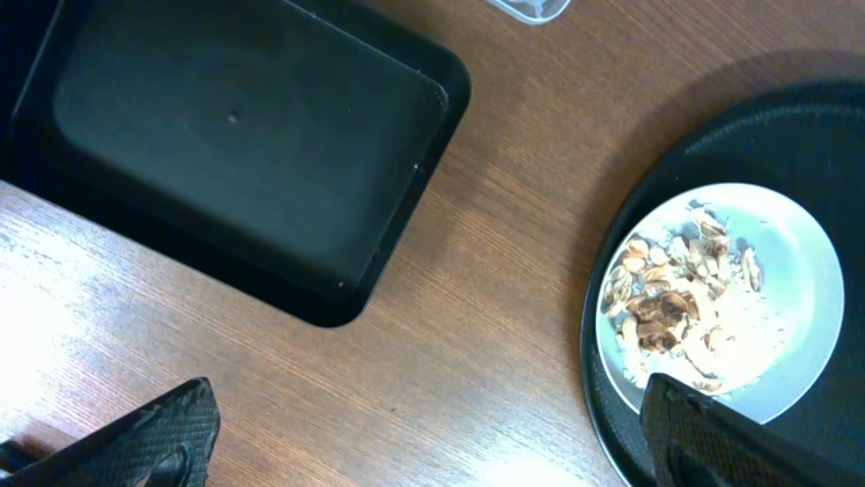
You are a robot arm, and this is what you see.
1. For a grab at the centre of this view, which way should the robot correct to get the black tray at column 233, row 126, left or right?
left
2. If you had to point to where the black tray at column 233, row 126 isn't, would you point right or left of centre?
right
